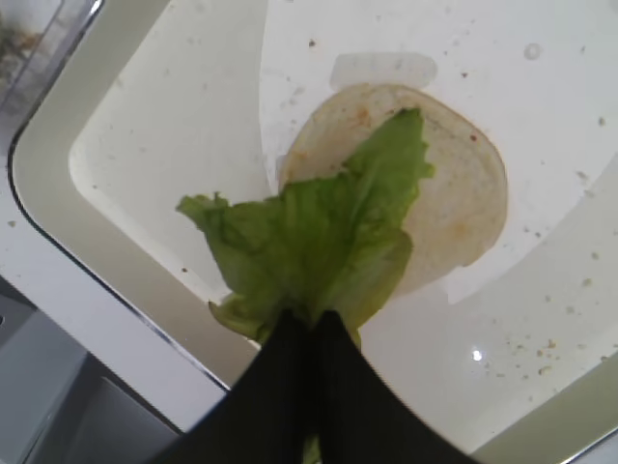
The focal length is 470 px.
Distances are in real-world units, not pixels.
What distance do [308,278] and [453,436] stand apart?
15.9 cm

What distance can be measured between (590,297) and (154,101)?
20.0cm

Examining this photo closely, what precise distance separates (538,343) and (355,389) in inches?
6.21

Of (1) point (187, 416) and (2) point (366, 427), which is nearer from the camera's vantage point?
(2) point (366, 427)

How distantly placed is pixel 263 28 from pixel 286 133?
0.137ft

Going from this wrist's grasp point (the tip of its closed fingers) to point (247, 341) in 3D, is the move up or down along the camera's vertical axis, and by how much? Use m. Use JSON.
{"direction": "down", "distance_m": 0.027}

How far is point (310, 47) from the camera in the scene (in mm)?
186

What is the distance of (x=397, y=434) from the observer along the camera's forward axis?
0.223 ft

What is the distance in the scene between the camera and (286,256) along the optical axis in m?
0.118

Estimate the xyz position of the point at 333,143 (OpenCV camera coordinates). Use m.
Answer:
(0.009, -0.029, 0.187)

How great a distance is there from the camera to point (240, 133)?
0.200 meters

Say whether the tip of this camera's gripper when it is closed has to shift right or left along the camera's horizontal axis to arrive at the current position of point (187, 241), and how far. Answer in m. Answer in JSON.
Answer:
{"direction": "left", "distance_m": 0.057}

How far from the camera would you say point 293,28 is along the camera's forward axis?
0.608 ft

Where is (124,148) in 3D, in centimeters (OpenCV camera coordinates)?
(-8.3, -3.1, 21.0)

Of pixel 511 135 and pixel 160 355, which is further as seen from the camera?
pixel 160 355

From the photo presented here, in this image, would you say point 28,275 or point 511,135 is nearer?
point 511,135

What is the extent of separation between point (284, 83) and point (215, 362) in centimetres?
12.7

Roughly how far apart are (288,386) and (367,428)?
18 millimetres

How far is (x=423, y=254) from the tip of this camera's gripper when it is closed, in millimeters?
87

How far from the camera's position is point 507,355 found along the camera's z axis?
0.692 feet

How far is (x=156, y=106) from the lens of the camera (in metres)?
0.202

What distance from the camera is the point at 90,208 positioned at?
0.716ft

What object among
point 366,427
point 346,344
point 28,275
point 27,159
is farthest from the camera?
point 28,275

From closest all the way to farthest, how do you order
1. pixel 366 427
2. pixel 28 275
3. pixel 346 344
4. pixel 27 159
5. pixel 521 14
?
pixel 366 427 < pixel 346 344 < pixel 521 14 < pixel 27 159 < pixel 28 275

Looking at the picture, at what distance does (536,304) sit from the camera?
7.95 inches

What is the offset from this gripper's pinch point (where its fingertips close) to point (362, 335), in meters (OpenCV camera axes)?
(0.024, 0.022, 0.099)

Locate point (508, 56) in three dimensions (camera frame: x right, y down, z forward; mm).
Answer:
(73, -60, 177)
